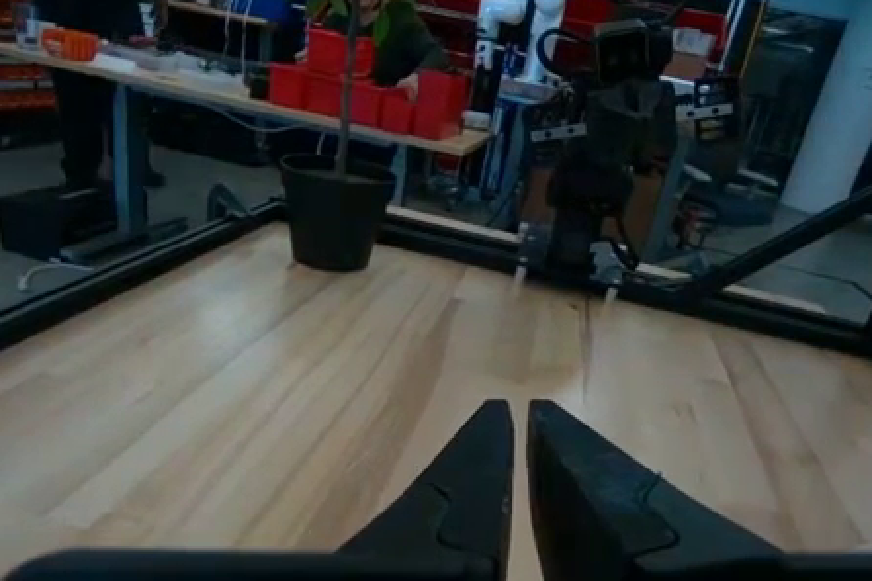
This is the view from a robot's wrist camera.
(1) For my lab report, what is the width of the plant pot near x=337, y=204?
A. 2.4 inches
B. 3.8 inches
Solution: B. 3.8 inches
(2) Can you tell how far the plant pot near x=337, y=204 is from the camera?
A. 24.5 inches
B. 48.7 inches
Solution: A. 24.5 inches
